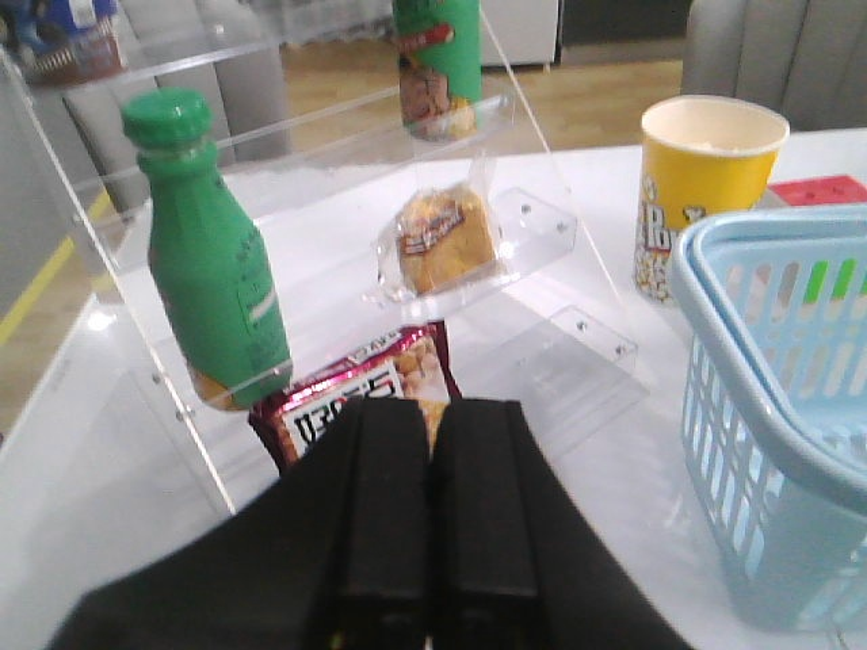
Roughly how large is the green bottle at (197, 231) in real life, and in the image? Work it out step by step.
Real span ≈ 19.0 cm
Endpoints: (147, 94), (260, 399)
Span in the image = √((260 − 147)² + (399 − 94)²) = 325 px
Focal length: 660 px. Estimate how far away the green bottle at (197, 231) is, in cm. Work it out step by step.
Depth = focal length × real span / span in the image = 660 × 19.0 / 325 = 38.6 cm
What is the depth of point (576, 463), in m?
0.52
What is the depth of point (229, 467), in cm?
53.0
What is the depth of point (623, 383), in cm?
58.1
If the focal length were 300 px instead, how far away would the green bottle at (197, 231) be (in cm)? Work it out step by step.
Depth = focal length × real span / span in the image = 300 × 19.0 / 325 = 17.5 cm
